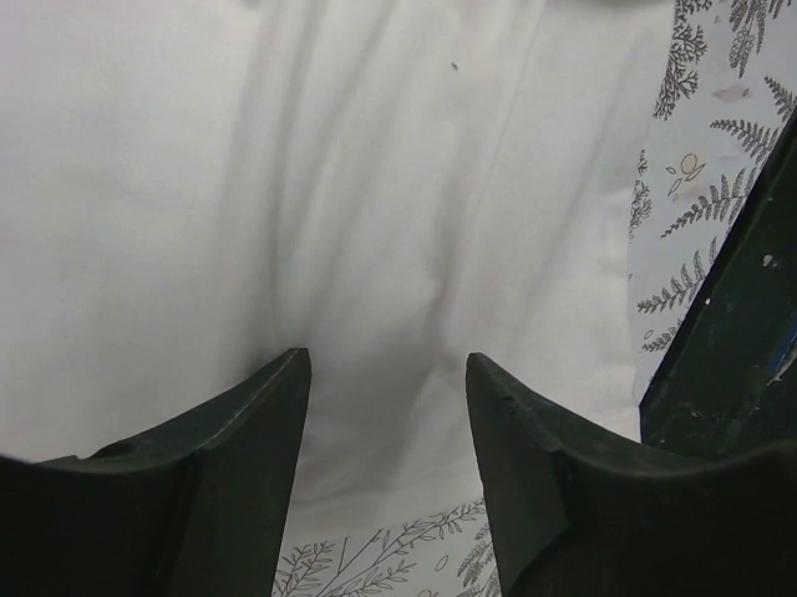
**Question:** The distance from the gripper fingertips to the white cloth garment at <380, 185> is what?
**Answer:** Distance is 5.2cm.

